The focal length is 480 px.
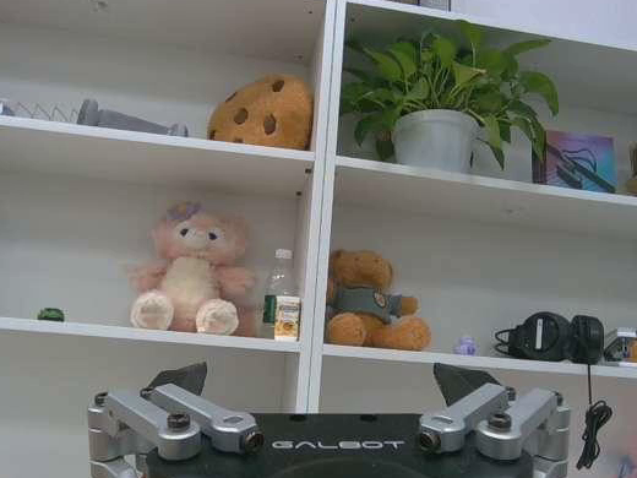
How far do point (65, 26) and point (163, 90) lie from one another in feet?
0.84

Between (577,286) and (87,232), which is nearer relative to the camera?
(87,232)

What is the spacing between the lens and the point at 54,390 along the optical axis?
3.081ft

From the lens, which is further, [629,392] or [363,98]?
[629,392]

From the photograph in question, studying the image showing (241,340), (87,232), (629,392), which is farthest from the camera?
(629,392)

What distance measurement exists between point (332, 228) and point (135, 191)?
0.45 meters

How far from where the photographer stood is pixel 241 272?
94.4cm

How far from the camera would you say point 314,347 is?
81.7cm

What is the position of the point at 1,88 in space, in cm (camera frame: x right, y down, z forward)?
(-70.8, -33.6, 105.3)

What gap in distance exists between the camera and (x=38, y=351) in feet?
3.12

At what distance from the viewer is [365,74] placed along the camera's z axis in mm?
1044

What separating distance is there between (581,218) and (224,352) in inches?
33.42

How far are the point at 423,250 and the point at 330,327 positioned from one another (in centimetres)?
39.2

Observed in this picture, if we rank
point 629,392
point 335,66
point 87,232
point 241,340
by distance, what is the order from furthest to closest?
point 629,392, point 87,232, point 335,66, point 241,340

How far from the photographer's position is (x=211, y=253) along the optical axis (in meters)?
0.94

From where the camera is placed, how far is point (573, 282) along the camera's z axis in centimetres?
120.2

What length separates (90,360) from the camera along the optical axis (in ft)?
3.16

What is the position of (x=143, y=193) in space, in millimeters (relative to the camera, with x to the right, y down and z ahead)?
(-388, -102, 1057)

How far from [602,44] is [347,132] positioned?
562mm

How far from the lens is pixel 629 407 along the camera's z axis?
3.782 feet

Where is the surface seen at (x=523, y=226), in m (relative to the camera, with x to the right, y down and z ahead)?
(0.498, -0.030, 1.189)

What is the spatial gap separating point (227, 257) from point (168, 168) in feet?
0.70
